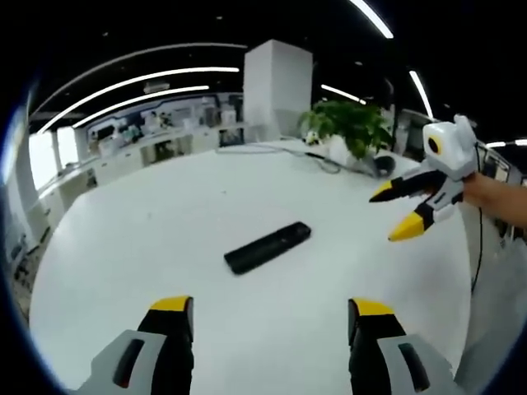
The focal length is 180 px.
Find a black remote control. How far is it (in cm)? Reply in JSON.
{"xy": [268, 247], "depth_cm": 26.4}
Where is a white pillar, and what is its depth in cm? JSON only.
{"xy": [276, 90], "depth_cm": 264.1}
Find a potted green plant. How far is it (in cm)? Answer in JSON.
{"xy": [346, 132], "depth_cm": 55.6}
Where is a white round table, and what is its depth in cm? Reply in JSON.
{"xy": [148, 239], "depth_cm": 27.9}
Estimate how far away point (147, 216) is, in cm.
34.5
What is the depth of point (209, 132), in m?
2.54
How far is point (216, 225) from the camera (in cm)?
32.3
